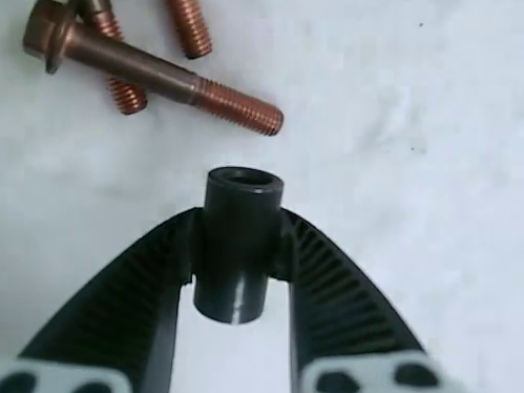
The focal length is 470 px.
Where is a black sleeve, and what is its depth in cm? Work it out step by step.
Location: (240, 218)
Endpoints: (224, 321), (250, 168)
Size in the image = √((250 - 224)² + (321 - 168)²) = 155 px
Actual size ≈ 4.1 cm
Distance = focal length × actual size / size in the image = 470 × 4.1 / 155 = 12.4 cm
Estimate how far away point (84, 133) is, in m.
0.152
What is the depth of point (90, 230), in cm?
16.1
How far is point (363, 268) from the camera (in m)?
0.169
